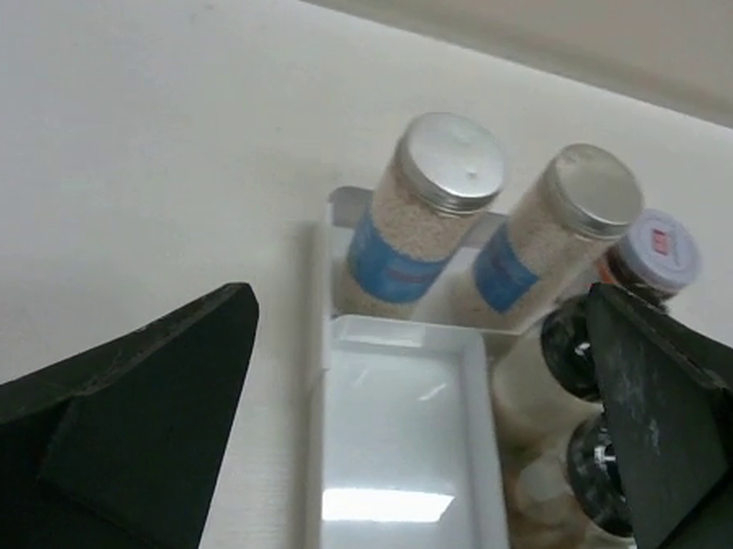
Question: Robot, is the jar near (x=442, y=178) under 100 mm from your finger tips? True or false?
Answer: false

